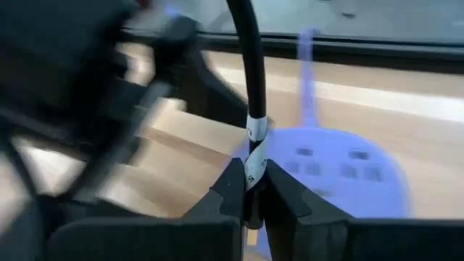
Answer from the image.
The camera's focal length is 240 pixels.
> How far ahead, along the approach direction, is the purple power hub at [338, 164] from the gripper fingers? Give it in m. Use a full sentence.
In the pointing direction, the distance still to close between the jaws and the purple power hub at [338, 164] is 0.033 m.
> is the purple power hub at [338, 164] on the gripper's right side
Yep
